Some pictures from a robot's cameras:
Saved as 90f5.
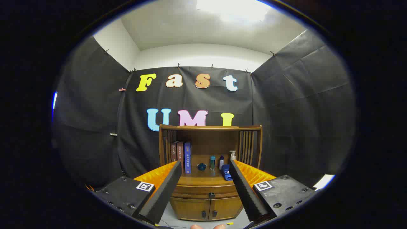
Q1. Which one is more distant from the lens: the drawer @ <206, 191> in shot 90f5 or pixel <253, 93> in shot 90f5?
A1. Pixel <253, 93> in shot 90f5.

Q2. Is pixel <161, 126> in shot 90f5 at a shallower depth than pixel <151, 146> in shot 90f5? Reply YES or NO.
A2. YES.

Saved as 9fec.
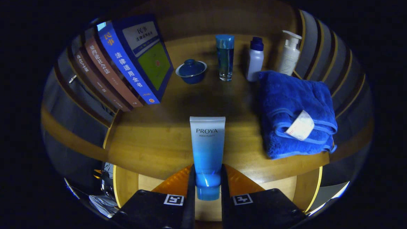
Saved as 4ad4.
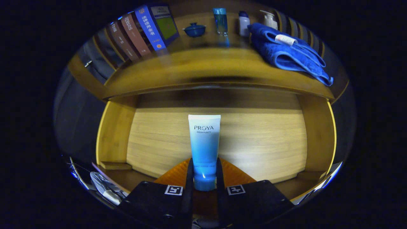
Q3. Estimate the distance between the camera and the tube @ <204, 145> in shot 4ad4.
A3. 118 millimetres.

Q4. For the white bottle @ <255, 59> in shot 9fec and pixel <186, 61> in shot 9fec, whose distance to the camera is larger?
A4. Pixel <186, 61> in shot 9fec.

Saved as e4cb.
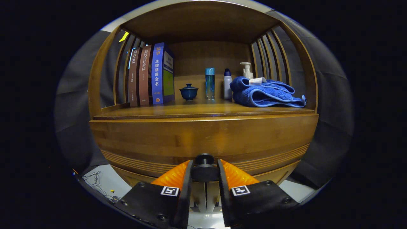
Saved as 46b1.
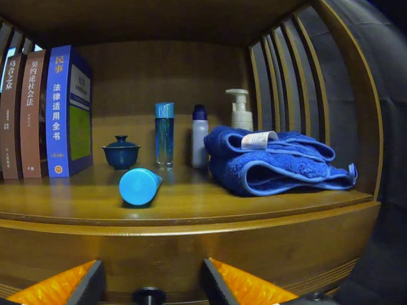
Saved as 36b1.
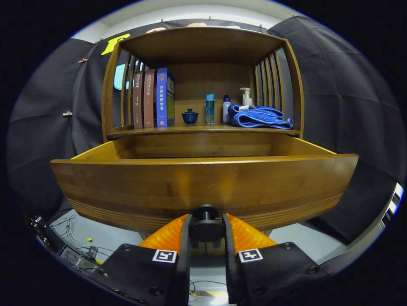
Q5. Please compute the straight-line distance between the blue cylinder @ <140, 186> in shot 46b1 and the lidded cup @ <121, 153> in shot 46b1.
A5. 217 millimetres.

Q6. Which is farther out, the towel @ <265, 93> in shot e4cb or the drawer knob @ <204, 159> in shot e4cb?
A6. The towel.

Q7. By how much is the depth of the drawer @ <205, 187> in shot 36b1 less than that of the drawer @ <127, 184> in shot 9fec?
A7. 79 millimetres.

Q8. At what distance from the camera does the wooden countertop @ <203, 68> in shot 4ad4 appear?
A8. 138 millimetres.

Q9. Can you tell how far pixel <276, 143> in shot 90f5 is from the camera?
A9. 892 millimetres.

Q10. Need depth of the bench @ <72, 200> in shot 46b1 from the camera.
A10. 165 millimetres.

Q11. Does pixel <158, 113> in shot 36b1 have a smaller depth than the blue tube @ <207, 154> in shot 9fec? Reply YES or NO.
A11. NO.

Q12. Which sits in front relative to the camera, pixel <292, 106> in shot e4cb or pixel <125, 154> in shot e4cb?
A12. Pixel <125, 154> in shot e4cb.

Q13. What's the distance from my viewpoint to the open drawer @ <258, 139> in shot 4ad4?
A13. 195 millimetres.

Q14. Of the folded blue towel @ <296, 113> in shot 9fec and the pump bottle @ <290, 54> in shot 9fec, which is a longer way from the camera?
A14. The pump bottle.

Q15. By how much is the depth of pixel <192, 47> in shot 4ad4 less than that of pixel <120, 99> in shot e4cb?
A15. 69 millimetres.

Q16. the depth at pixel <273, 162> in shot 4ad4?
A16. 173 millimetres.

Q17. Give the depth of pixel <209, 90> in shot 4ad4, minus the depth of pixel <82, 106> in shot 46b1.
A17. -115 millimetres.

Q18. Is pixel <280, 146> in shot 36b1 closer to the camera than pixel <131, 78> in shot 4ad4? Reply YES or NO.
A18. NO.

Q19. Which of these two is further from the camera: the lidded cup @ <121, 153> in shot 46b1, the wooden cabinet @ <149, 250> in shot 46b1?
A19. The lidded cup.

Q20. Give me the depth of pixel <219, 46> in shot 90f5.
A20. 1789 millimetres.

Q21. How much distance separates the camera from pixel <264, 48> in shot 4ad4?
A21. 110 millimetres.

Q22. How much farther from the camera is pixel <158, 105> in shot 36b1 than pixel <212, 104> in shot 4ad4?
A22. 232 millimetres.

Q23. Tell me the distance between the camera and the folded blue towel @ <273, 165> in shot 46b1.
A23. 209 millimetres.

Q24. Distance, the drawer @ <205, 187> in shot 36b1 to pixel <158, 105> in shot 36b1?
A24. 446 millimetres.

